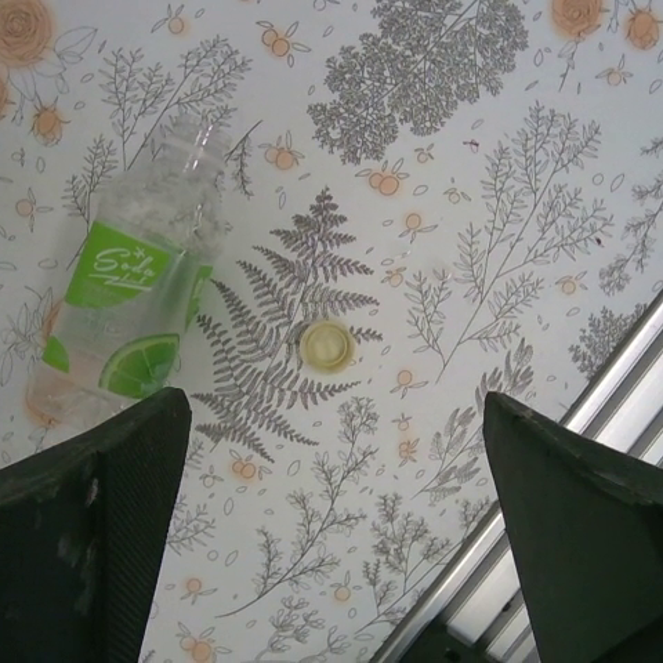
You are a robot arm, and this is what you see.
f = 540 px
Q: If the slim bottle at pixel (120, 311) were pushed sideways until it fit snugly against the loose cap at pixel (329, 346), which way would it travel in the photo, left or right?
A) left
B) right
A: B
Q: If I tell you to grab whichever is farther right in the image, which do you take, the loose cap at pixel (329, 346) or the slim bottle at pixel (120, 311)?
A) the slim bottle
B) the loose cap
A: B
